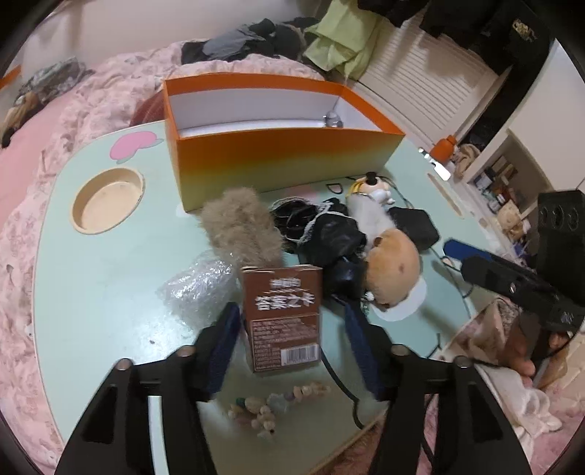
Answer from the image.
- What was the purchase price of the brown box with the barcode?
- The photo cannot tell.
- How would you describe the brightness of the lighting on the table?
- Bright and fairly even.
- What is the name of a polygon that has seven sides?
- A heptagon.
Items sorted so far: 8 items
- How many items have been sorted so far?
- A total of 8 items have been sorted so far.
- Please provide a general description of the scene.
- A pale green table holds a cluster of assorted small items, including a brown box with a barcode, beside an open orange-sided bin. Black gripper fingers reach in from the edges of the view. Clothing and other household clutter surround the table.
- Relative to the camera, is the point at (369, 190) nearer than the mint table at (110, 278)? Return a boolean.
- False
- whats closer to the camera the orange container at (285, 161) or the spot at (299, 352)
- The spot at (299, 352).
